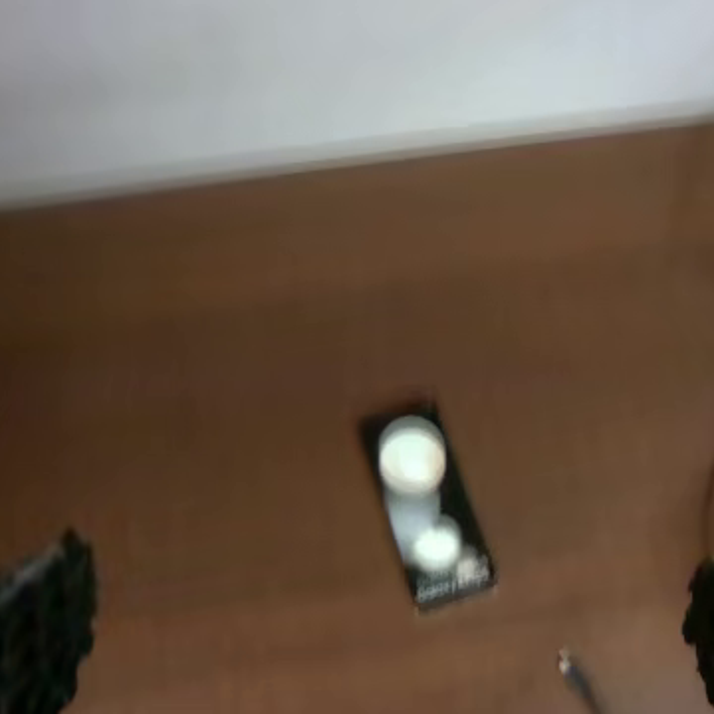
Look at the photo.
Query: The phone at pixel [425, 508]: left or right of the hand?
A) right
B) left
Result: A
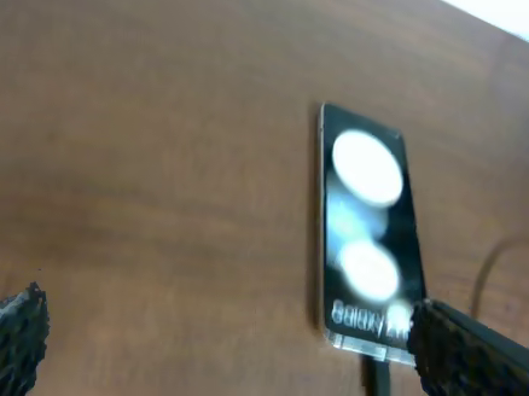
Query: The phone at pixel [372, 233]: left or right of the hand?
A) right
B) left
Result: A
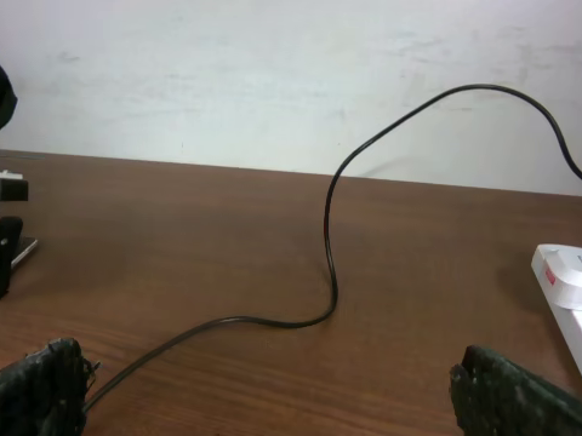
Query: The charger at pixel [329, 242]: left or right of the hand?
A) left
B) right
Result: B
